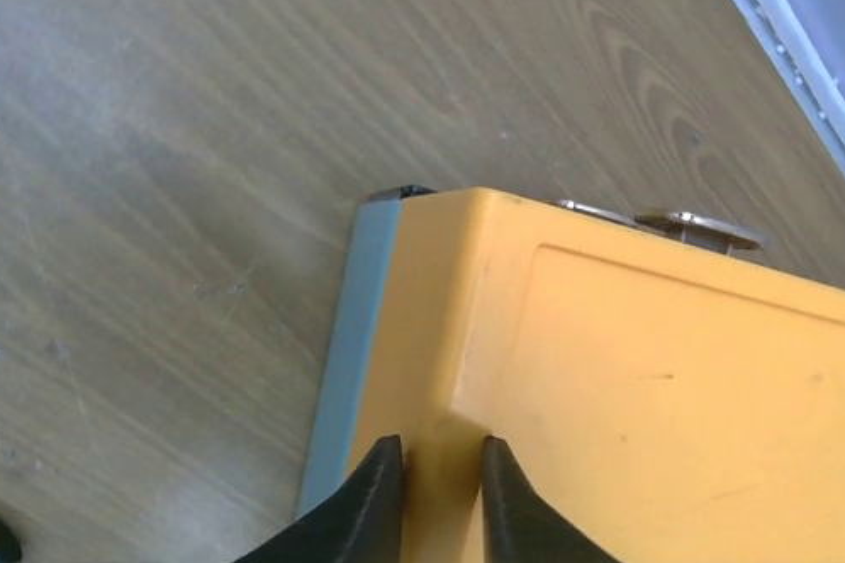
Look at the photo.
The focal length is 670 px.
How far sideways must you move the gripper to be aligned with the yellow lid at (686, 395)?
About 5.9 cm right, I think.
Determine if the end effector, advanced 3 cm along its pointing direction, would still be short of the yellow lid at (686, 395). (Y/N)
N.
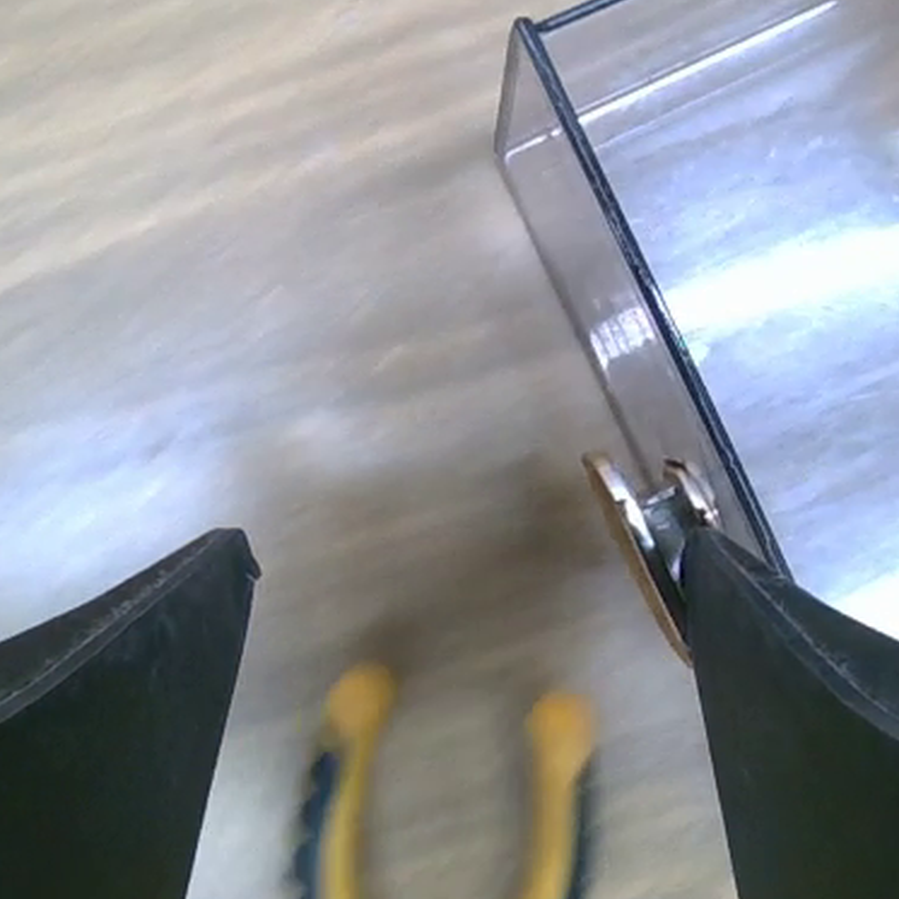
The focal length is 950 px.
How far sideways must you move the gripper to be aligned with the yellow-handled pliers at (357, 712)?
About 2.0 cm left, I think.
